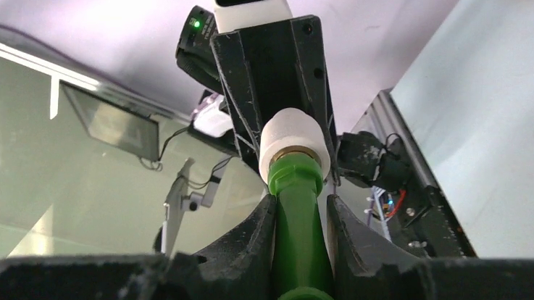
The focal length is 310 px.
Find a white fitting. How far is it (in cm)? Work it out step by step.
Pixel: (291, 129)
Opposite edges: (260, 146), (324, 142)
Size in the image = sqrt((324 - 260)**2 + (146 - 142)**2) = 64 px
Real size ~ 3.4 cm
Distance = focal length * real size / size in the image = 310 * 3.4 / 64 = 16.5 cm
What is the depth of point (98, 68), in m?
0.77
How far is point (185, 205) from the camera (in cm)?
90.0
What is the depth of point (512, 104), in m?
0.44
